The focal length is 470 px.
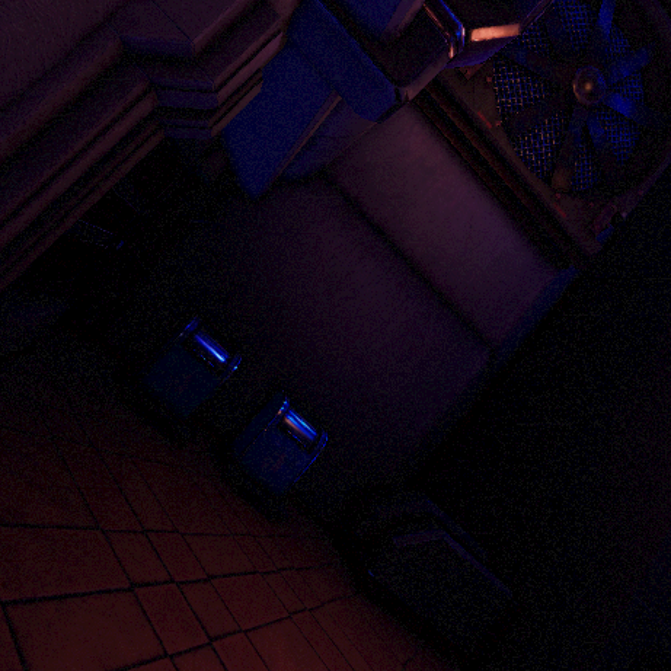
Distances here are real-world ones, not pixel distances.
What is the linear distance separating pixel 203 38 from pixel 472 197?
7.09 metres

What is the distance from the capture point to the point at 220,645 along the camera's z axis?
3.20m

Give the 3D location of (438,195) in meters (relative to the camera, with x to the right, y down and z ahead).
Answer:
(1.74, -2.39, 7.67)

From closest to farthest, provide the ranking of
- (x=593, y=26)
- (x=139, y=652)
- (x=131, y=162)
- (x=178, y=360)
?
(x=131, y=162) → (x=139, y=652) → (x=178, y=360) → (x=593, y=26)

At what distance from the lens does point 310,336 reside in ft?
24.2

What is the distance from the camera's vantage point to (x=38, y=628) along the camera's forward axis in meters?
2.23

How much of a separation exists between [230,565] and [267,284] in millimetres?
3993

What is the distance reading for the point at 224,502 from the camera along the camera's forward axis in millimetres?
5249

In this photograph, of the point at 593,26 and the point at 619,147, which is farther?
the point at 619,147

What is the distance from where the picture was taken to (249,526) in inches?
207

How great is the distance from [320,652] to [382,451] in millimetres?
3968

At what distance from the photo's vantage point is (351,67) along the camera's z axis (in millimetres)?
2183

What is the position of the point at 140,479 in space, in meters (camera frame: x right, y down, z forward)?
(-1.69, 1.22, 4.15)

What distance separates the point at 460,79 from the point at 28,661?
7459 millimetres

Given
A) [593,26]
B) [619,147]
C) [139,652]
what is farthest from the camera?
[619,147]

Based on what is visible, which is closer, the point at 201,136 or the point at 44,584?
the point at 201,136

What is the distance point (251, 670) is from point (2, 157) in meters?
3.30

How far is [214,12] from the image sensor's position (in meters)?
1.46

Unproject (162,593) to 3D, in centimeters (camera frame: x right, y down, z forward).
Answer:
(-111, 162, 314)

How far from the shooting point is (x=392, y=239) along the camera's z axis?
7.58 m

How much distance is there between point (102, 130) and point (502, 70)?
7.52m

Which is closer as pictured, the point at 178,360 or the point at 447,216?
the point at 178,360

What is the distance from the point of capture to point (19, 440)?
3223 millimetres
